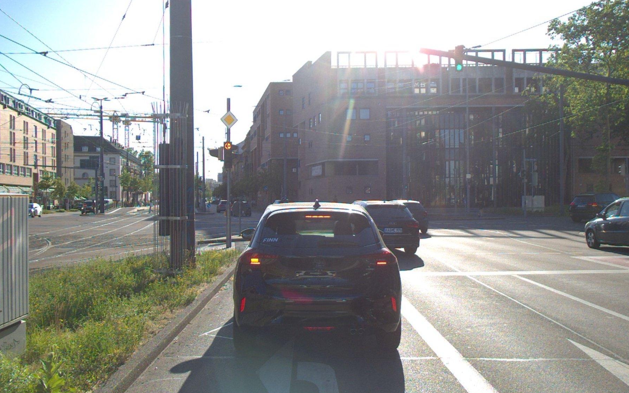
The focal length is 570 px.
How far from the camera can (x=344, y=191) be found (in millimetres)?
74693

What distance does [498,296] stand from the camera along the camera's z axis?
8868mm

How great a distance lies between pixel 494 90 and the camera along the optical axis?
7869cm

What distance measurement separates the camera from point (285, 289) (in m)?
5.37

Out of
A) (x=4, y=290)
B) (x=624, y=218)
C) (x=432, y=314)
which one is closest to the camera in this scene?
(x=4, y=290)

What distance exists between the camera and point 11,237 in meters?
4.78

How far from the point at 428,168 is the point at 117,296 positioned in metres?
73.6

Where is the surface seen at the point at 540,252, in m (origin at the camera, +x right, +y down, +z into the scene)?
(6.54, 1.55, 16.18)

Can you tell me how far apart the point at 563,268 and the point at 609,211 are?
249 inches

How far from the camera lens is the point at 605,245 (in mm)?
18031

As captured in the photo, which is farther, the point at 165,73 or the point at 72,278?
the point at 72,278

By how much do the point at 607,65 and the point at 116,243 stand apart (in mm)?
35039

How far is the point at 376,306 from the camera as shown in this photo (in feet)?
16.9

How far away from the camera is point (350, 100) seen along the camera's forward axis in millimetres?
74643

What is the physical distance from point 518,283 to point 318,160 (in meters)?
69.4

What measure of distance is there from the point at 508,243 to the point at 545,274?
8.50 metres

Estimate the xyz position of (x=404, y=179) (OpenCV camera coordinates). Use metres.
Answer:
(10.64, -1.98, 66.53)

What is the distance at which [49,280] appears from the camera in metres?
11.4

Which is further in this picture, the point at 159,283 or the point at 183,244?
the point at 183,244

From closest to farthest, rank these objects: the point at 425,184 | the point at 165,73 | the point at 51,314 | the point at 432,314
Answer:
the point at 51,314, the point at 432,314, the point at 165,73, the point at 425,184

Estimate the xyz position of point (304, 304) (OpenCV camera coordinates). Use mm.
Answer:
(-88, 923, 5059)

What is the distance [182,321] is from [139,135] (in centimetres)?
3431

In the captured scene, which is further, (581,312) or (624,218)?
(624,218)
